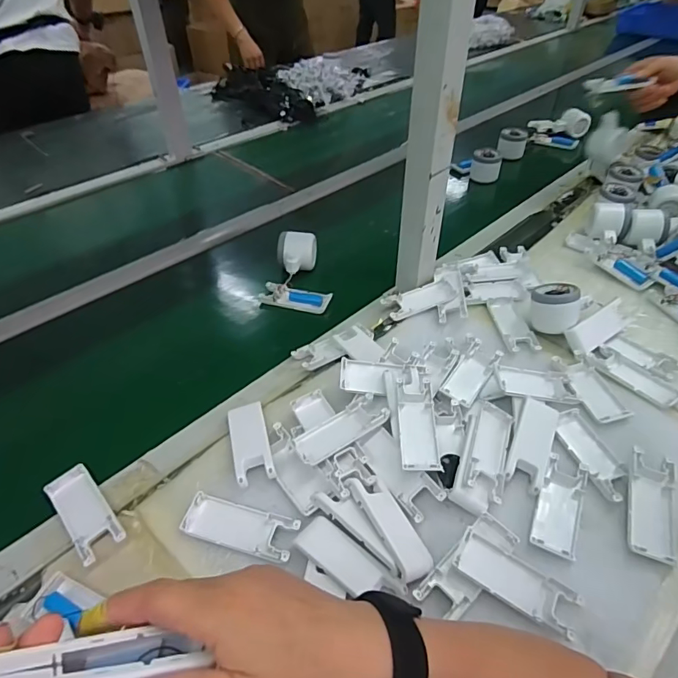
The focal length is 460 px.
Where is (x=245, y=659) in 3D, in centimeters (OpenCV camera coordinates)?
(-4.4, 14.9, 21.7)

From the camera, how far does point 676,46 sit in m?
1.511

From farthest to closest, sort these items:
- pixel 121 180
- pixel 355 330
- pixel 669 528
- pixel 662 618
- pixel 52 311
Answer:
pixel 121 180 → pixel 52 311 → pixel 355 330 → pixel 669 528 → pixel 662 618

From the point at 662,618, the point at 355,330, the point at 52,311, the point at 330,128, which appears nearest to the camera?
the point at 662,618

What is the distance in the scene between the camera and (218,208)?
958mm

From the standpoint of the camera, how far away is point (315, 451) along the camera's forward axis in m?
0.469

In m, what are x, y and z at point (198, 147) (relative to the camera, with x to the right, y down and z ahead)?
(-0.320, -0.436, 1.059)

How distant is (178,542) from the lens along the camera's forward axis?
428 mm

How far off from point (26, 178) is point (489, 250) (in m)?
1.057

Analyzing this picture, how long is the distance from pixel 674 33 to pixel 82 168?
1.935 metres

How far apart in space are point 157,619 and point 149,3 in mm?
1002

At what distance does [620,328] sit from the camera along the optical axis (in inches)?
23.71

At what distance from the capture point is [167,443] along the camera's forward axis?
50.8 cm

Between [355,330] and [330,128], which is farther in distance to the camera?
[330,128]

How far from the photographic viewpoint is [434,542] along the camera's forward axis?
0.428m

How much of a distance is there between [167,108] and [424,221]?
676 mm

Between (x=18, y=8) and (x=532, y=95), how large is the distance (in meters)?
1.346

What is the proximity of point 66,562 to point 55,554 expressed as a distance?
0.57 inches

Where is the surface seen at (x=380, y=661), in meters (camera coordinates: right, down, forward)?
(0.021, 0.162, 0.234)

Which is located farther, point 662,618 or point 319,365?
point 319,365

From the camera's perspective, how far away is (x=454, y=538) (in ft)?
1.411

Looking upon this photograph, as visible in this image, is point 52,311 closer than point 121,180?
Yes

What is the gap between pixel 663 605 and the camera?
38.8 cm
